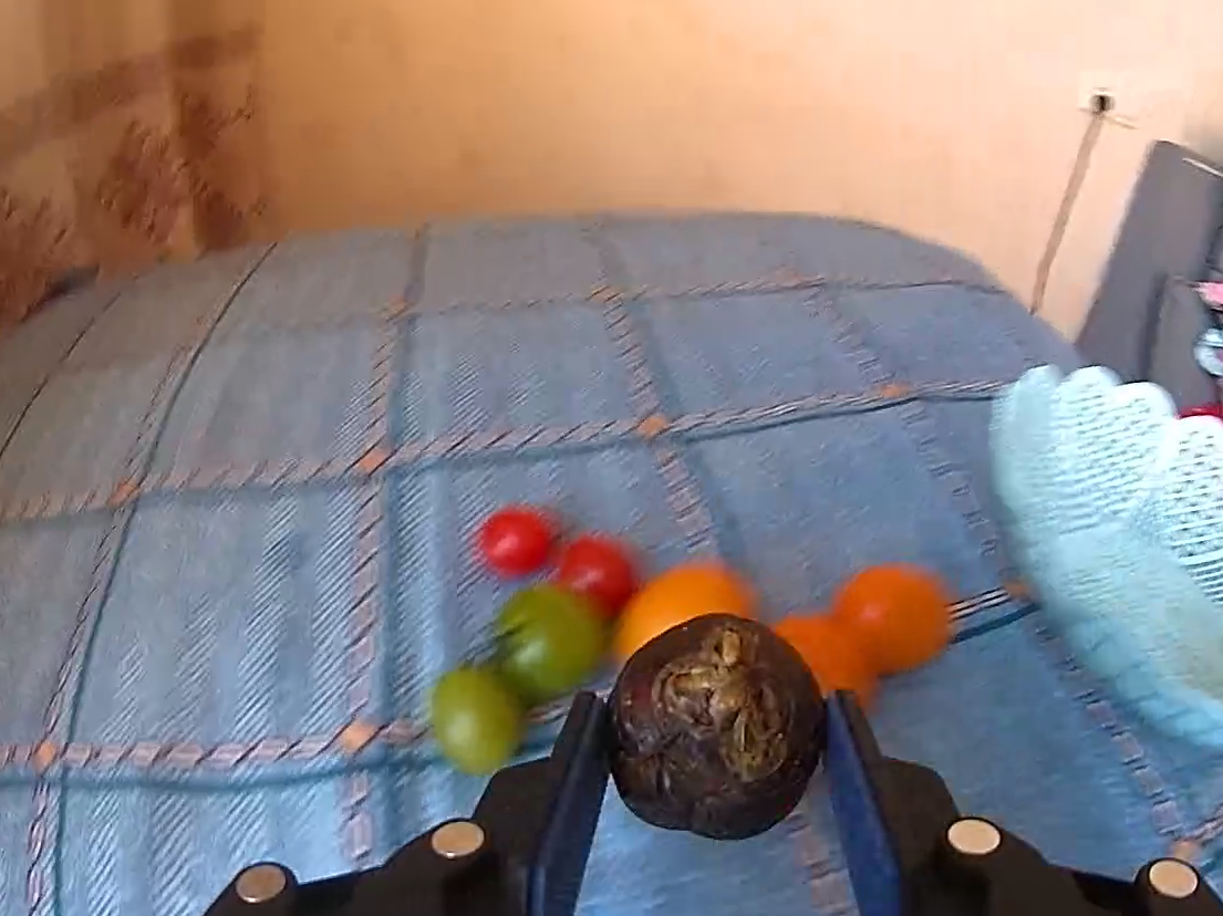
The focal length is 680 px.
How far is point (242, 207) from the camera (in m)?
0.77
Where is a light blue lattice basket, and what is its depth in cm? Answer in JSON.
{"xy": [1156, 540], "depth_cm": 30.1}
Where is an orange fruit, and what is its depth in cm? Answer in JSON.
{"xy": [891, 605], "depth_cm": 22.4}
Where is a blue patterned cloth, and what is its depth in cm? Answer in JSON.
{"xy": [159, 600], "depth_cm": 19.8}
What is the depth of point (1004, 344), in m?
0.41
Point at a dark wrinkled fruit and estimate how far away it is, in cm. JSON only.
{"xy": [713, 705], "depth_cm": 10.9}
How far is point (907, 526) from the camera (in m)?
0.29
